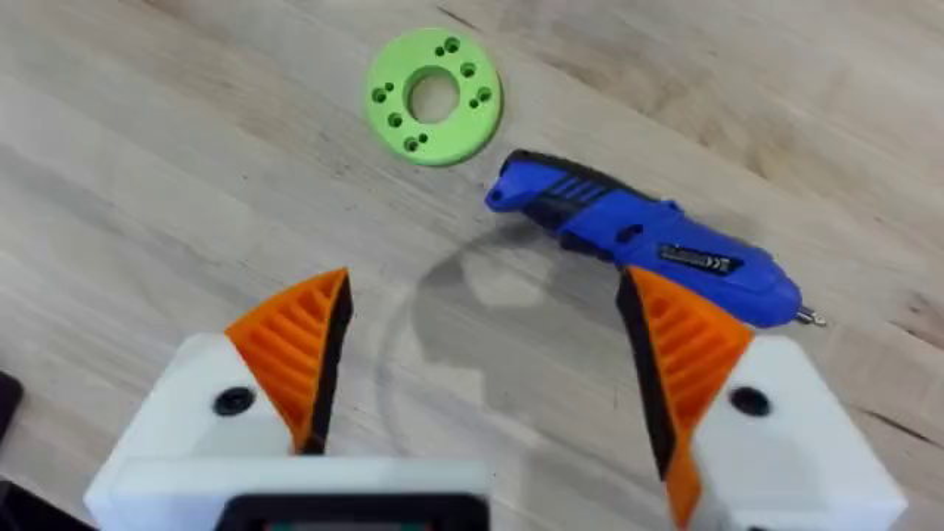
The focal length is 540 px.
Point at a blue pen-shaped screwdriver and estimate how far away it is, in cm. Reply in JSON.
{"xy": [642, 255], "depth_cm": 32.5}
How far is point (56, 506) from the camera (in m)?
0.40
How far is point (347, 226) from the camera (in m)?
0.38
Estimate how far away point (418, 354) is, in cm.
37.9
